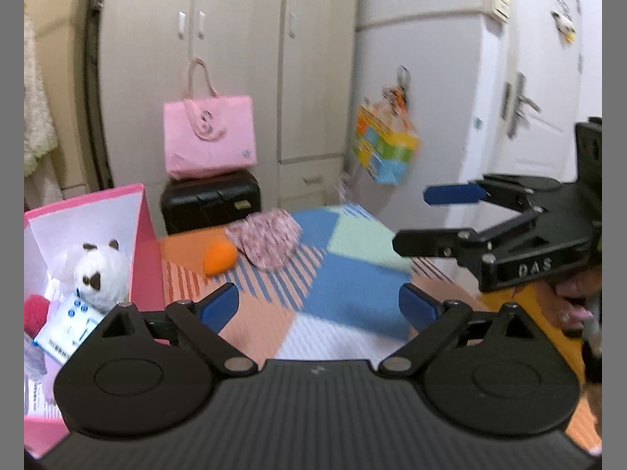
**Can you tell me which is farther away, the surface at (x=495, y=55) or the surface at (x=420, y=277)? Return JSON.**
{"estimate": "surface at (x=495, y=55)"}

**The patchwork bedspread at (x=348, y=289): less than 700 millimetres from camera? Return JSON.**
{"estimate": true}

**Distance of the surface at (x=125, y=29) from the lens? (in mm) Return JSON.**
{"estimate_mm": 568}

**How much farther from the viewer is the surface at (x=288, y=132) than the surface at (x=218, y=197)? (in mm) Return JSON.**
{"estimate_mm": 255}

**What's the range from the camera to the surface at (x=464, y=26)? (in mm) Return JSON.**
{"estimate_mm": 547}

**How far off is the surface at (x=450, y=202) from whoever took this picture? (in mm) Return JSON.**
{"estimate_mm": 218}

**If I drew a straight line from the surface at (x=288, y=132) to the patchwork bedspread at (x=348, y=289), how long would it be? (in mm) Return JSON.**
{"estimate_mm": 927}

